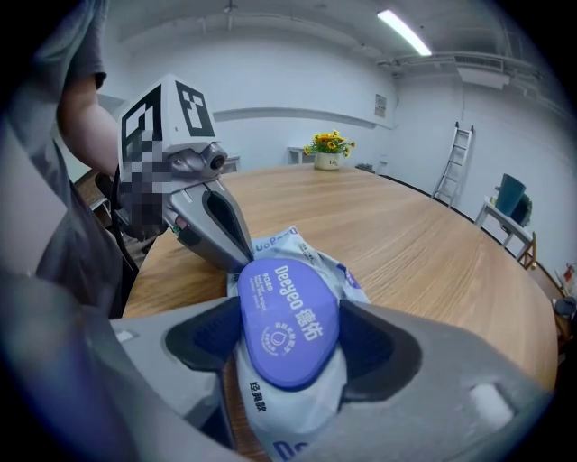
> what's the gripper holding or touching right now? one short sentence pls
It's gripping the purple plastic lid on a pack of Deeyeo wipes.
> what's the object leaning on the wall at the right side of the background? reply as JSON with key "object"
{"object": "ladder"}
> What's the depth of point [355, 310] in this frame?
0.071m
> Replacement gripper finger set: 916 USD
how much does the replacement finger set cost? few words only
916 USD
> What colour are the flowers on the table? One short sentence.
The flowers are yellow.
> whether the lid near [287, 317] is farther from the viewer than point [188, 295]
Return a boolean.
false
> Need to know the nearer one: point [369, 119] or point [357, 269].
point [357, 269]
